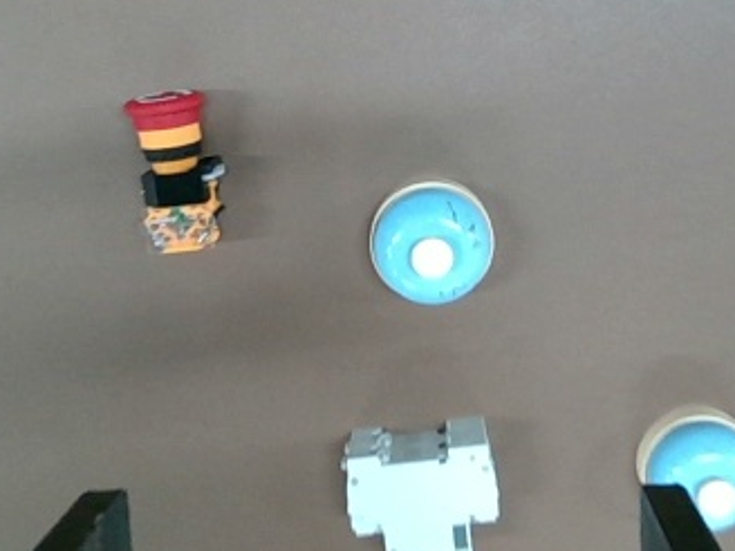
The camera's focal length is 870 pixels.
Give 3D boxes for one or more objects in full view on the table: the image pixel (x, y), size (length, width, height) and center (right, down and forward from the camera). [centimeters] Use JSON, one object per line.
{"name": "blue plastic object", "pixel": [433, 243], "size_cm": [5.8, 5.6, 4.1], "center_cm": [3.2, -1.7, 43.4]}

